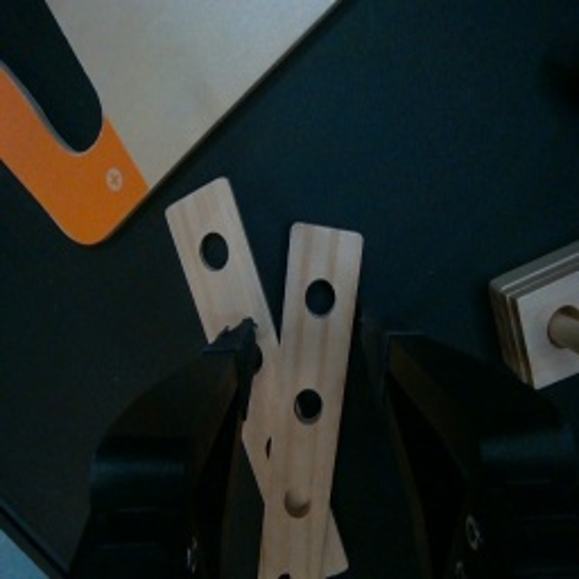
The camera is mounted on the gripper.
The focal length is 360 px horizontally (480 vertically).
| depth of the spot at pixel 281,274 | 0.140 meters. |
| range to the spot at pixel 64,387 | 0.155 meters. |
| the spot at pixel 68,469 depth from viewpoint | 0.161 meters. |
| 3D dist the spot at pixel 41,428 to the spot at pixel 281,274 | 0.122 meters. |
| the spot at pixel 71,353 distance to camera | 0.153 meters. |
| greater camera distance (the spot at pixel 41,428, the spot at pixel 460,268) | The spot at pixel 41,428. |
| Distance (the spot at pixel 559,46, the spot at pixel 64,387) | 0.218 meters. |
